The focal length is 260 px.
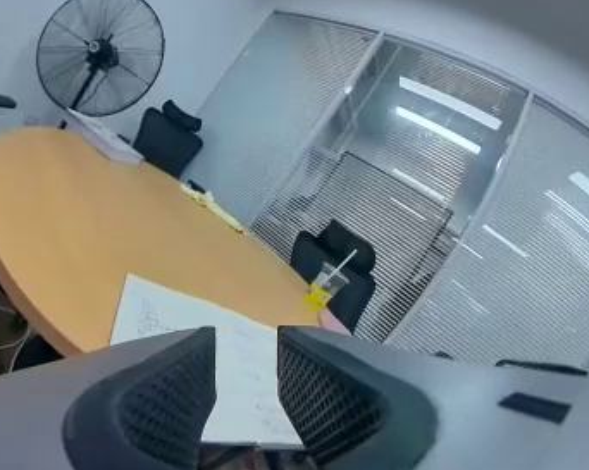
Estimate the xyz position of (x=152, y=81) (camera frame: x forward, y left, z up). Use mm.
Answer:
(1241, 839, 922)

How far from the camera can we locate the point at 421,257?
4.676 ft

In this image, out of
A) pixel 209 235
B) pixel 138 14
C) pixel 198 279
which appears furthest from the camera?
pixel 138 14

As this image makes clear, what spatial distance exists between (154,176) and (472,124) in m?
1.767

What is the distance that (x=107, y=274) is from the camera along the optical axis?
27.0cm

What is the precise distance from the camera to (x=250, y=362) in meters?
0.332

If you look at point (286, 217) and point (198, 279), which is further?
point (286, 217)

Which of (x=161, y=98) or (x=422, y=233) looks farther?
(x=161, y=98)

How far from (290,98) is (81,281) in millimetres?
1871

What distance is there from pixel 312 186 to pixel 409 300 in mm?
885

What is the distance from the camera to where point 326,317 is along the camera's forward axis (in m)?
0.729

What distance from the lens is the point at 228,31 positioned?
1866mm

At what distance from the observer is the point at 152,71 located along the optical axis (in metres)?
1.205

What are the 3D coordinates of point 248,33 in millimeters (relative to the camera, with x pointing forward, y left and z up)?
(2019, 378, 1932)

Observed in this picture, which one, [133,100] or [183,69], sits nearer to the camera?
[133,100]

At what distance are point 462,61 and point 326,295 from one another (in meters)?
1.762

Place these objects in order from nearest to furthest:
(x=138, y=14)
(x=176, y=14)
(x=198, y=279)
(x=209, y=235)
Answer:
(x=198, y=279) < (x=209, y=235) < (x=138, y=14) < (x=176, y=14)

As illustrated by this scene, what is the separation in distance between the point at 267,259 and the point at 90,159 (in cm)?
64.5

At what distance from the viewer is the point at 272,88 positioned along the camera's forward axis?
181.3 centimetres

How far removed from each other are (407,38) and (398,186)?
109.0cm

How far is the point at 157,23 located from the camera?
1053 mm

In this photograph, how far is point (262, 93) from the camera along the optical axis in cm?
183.5

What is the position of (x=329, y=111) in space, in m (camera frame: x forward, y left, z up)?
(1.649, -0.260, 0.833)
